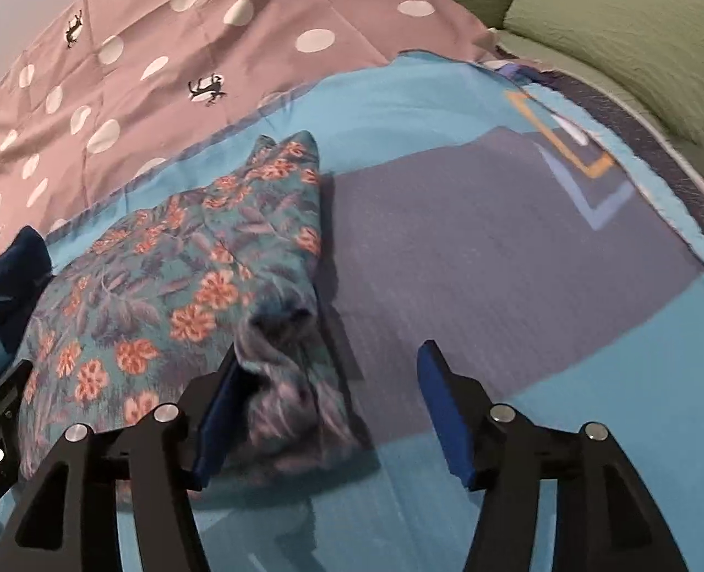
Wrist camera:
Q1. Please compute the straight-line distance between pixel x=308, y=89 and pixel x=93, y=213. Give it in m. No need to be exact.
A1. 0.36 m

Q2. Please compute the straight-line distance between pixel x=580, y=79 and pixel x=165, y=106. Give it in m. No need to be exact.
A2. 0.65 m

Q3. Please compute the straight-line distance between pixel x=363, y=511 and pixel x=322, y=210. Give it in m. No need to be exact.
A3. 0.15 m

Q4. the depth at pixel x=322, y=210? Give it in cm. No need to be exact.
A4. 18 cm

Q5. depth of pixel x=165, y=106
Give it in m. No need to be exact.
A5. 0.45 m

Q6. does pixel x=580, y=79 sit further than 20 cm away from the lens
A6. yes

